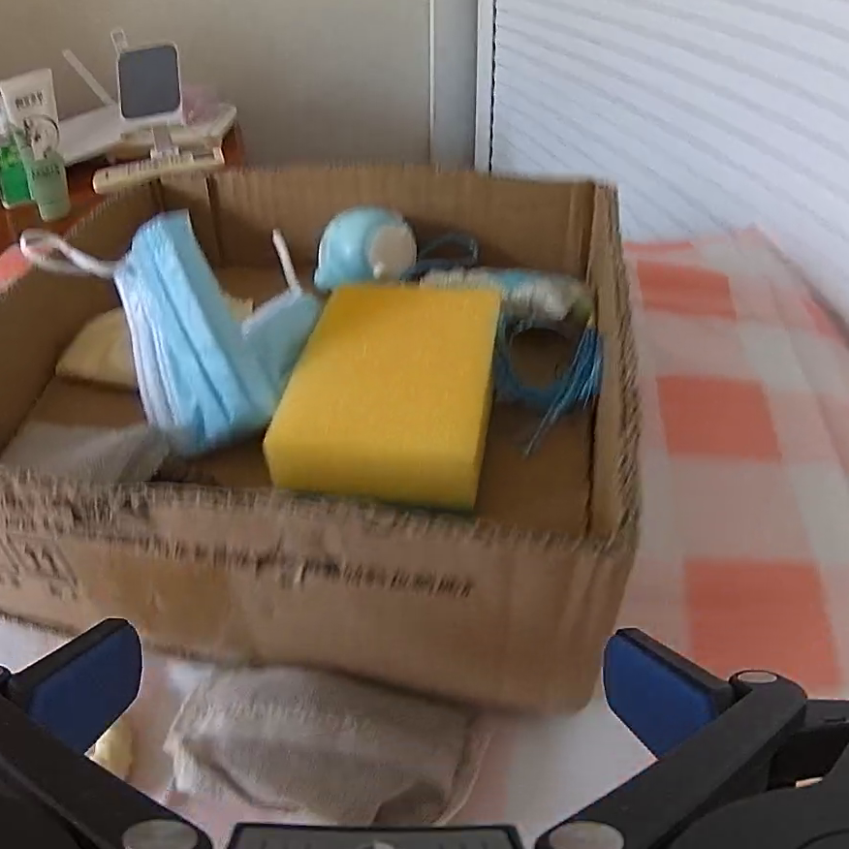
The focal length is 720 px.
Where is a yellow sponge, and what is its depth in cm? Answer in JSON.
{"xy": [386, 404], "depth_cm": 23.5}
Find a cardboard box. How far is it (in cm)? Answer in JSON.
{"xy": [493, 605], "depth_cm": 16.2}
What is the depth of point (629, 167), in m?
0.590
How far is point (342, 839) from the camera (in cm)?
6.1
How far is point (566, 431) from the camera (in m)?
0.264
